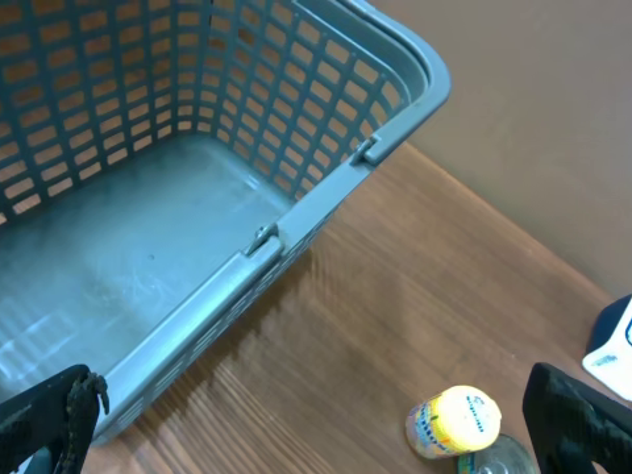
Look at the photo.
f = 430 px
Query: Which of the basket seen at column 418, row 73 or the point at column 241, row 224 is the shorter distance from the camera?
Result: The basket seen at column 418, row 73.
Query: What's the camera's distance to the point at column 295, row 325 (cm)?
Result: 49.7 cm.
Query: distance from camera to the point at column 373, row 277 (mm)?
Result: 570 mm.
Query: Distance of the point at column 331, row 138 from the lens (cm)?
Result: 47.1 cm.
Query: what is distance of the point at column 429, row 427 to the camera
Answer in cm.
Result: 41.5 cm.
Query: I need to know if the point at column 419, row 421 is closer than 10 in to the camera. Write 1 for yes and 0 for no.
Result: 0
